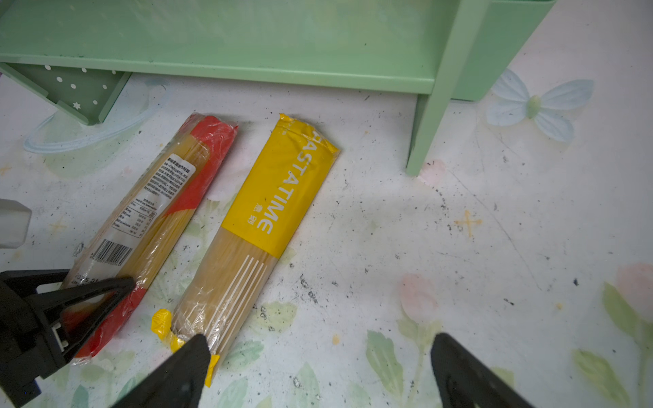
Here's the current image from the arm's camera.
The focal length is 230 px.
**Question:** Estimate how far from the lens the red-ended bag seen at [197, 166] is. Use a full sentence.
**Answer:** The camera sees the red-ended bag seen at [197, 166] at a depth of 26.9 centimeters.

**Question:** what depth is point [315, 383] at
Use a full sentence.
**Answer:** In camera coordinates, point [315, 383] has a depth of 21.6 centimeters.

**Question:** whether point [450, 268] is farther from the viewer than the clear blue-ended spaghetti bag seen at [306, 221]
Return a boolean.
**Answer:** No clear blue-ended spaghetti bag in view, so I can't say.

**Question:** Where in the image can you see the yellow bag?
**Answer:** [282, 183]

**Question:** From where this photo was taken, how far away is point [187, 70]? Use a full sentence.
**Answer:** The range from the camera to point [187, 70] is 19.2 centimeters.

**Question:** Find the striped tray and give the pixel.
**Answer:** I'd need a view that shows the striped tray, and this one doesn't.

